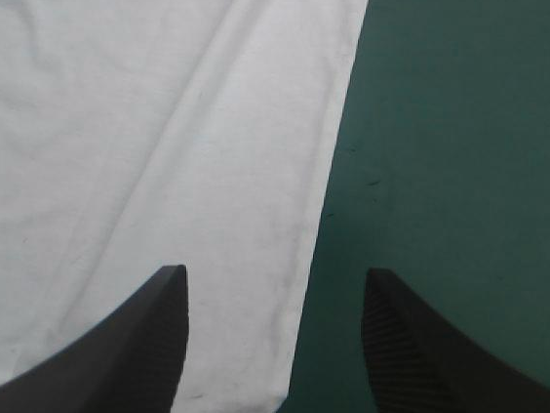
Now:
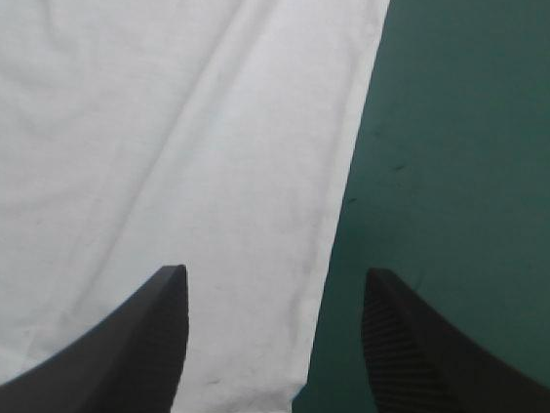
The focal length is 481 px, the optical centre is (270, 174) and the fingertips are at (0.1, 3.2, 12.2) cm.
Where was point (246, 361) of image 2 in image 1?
[230, 375]
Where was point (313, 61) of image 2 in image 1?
[290, 81]
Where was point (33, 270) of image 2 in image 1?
[19, 288]
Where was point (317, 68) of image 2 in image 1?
[294, 88]
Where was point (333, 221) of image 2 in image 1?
[311, 236]
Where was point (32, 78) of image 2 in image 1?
[18, 99]
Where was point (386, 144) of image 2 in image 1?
[362, 160]
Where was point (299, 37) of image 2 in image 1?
[277, 58]
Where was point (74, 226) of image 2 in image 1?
[59, 243]
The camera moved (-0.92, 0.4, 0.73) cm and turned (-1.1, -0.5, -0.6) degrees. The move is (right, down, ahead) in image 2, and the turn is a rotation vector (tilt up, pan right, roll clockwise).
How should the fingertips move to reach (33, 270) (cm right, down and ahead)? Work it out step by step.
In image 1: (19, 288)
Lens distortion: small
Without the rotation = (19, 288) rotated by (1.1, 0.5, 0.6) degrees = (24, 275)
Disparity in x = 24 - 33 = -9 px, too small to triangulate
Depth: about 28.4 cm
Right of the camera: about -13.8 cm
Down from the camera: about 5.6 cm
Offset = (right, down, depth) - fingertips = (-13.8, 5.6, 28.4) - (0.1, 3.2, 12.2) = (-13.9, 2.4, 16.2) cm
Is that point where the fingertips would close? no
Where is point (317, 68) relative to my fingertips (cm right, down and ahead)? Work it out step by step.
In image 1: (294, 88)
Lens distortion: small
Without the rotation = (294, 88) rotated by (1.1, 0.5, 0.6) degrees = (299, 79)
Disparity in x = 299 - 317 = -18 px
Pixels from centre = 299 - 270 = 29 px
Depth = (focal length * move right - pixels from centre * move ahead) / disparity = (481 * (-0.92) - 29 * 0.73) / (-18) = (-442.52 - 21.17) / (-18) = -463.69 / (-18) = 25.8 cm
Right of the camera = (x - centre x) * depth / focal length = (317 - 270) * 25.8 / 481 = 2.5 cm
Down from the camera = (y - centre y) * depth / focal length = (68 - 174) * 25.8 / 481 = -5.7 cm
Offset = (right, down, depth) - fingertips = (2.5, -5.7, 25.8) - (0.1, 3.2, 12.2) = (2.4, -8.9, 13.6) cm
Is that point where the fingertips would close? no
